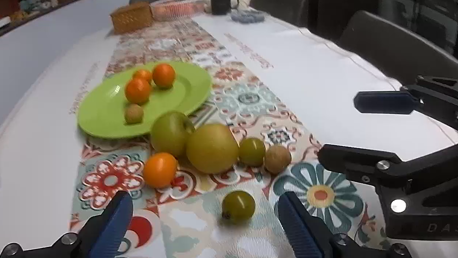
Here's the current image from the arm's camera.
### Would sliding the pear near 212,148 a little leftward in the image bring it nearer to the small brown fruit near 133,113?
yes

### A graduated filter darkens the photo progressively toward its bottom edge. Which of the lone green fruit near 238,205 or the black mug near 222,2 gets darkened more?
the lone green fruit

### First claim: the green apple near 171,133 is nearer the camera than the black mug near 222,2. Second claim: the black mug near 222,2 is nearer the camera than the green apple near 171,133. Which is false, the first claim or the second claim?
the second claim

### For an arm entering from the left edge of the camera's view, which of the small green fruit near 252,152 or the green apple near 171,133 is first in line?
the green apple

